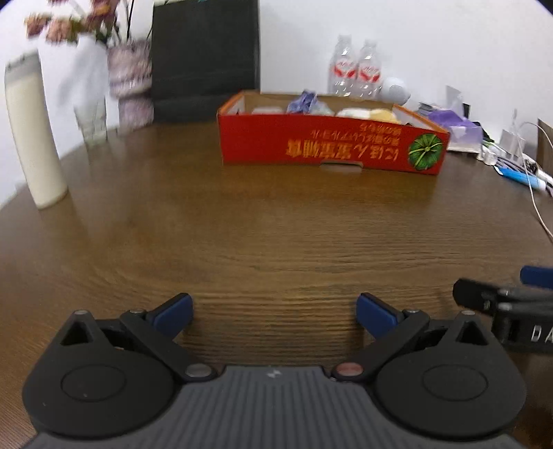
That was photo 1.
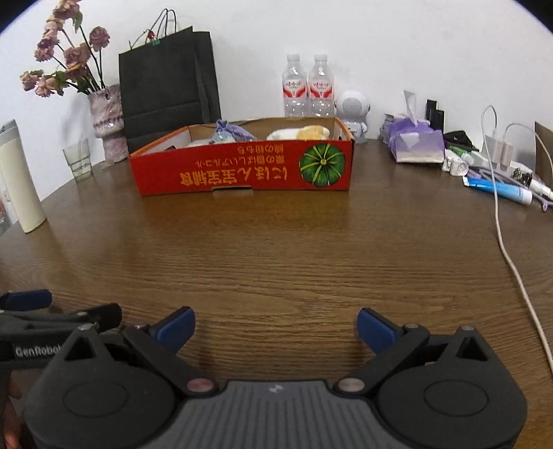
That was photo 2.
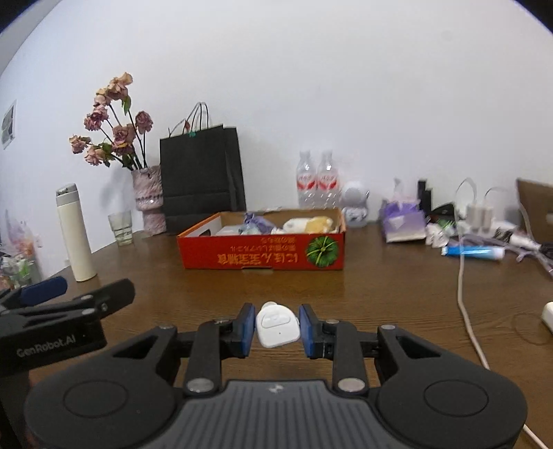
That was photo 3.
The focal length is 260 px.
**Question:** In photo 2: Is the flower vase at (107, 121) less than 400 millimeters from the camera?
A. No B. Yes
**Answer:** A

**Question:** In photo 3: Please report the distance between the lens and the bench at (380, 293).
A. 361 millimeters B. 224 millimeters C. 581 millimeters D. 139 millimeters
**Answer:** A

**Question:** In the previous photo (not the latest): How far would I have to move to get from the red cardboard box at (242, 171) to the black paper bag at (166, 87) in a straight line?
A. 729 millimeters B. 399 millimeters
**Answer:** B

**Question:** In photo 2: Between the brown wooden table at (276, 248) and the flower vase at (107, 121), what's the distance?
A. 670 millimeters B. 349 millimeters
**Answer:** A

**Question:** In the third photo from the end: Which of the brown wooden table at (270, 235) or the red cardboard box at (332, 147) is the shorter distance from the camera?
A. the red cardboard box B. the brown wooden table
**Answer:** B

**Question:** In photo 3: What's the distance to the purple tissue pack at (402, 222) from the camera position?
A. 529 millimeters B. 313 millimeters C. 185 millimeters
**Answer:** A

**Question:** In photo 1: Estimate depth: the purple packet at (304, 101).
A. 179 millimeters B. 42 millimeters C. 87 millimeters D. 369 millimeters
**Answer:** D

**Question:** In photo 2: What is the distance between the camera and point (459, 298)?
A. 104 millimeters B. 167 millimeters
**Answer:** B

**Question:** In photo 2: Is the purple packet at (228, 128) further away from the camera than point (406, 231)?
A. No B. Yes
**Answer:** B

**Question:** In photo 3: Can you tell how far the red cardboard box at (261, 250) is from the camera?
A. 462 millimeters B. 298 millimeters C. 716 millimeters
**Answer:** A

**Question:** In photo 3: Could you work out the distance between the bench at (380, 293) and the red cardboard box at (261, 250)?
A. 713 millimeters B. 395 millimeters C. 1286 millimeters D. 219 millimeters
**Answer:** D

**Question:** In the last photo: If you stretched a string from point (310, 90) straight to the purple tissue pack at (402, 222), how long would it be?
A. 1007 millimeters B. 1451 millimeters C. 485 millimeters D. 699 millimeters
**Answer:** C

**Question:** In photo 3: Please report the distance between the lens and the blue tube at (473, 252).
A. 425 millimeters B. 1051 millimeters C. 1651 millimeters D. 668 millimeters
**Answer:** A

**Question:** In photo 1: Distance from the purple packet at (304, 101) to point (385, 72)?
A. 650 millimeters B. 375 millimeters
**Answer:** B

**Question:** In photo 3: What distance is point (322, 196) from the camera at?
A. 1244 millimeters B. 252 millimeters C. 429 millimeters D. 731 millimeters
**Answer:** D

